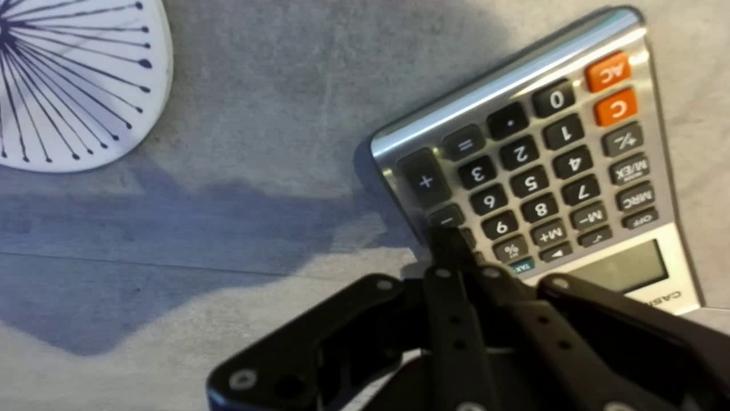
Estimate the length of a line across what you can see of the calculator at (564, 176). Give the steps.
True size ≈ 10.5 cm
Endpoints: (401, 209), (668, 156)
Size in the image = √((668 − 401)² + (209 − 156)²) = 272 px
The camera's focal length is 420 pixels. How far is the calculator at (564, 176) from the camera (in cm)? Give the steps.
Distance = focal length × true size ÷ size in the image = 420 × 10.5 ÷ 272 = 16.2 cm
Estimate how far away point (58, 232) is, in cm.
18.4
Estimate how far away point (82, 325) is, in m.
0.218
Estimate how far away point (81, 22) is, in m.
0.131
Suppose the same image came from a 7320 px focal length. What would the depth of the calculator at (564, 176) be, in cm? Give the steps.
Distance = focal length × true size ÷ size in the image = 7320 × 10.5 ÷ 272 = 282.6 cm
